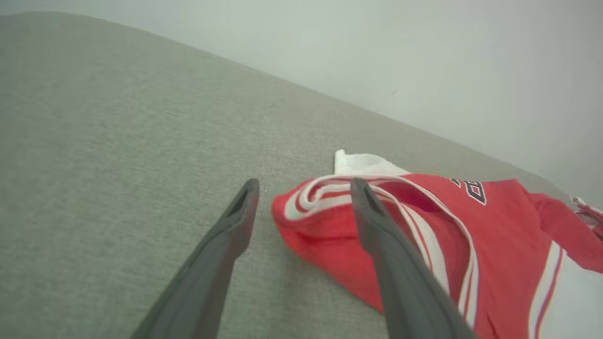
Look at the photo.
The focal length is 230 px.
Input: Hey, which is nearer the camera, the jersey at (x=499, y=221) or the spot at (x=64, y=325)? Use a full sentence.
Output: Comparing the jersey at (x=499, y=221) and the spot at (x=64, y=325), the smaller distance from the camera belongs to the spot at (x=64, y=325).
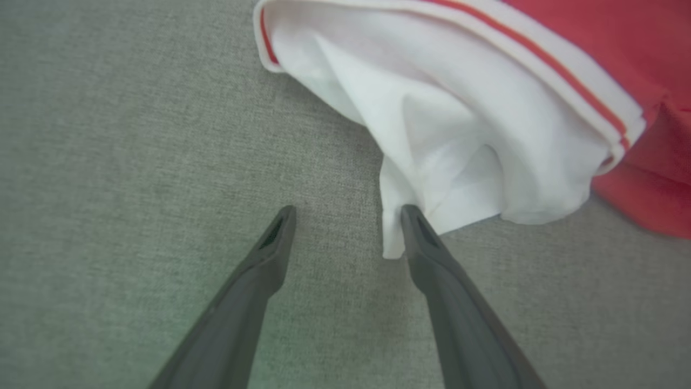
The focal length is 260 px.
Input: Hey, which is nearer the camera, the garment at (x=458, y=123) or the spot at (x=585, y=210)? Use a full sentence.
Output: Comparing the garment at (x=458, y=123) and the spot at (x=585, y=210), the smaller distance from the camera belongs to the garment at (x=458, y=123).
